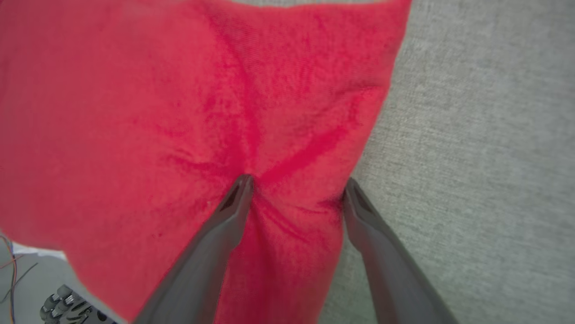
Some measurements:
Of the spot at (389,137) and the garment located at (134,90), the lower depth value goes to the spot at (389,137).
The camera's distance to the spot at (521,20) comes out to 8.5cm.
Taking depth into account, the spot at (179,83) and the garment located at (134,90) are 2.7cm apart.
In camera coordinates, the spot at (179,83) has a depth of 11.4cm.
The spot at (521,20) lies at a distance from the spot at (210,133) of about 14.4cm.
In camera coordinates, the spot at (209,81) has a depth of 11.0cm.
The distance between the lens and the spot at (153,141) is 11.4cm.
